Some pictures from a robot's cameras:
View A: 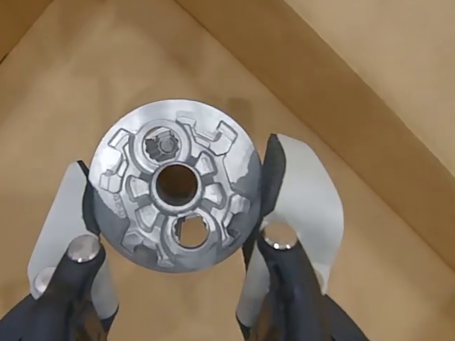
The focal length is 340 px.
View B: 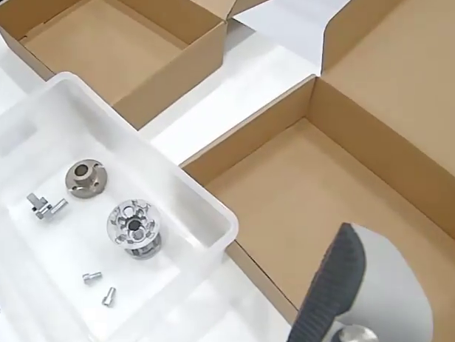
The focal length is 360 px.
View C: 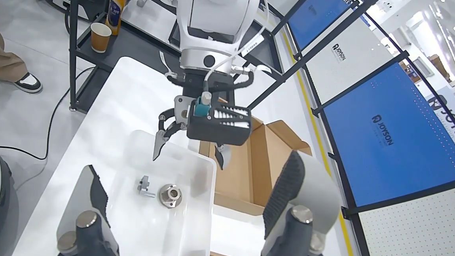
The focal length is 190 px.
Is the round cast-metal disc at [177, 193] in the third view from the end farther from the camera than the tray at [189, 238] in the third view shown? No
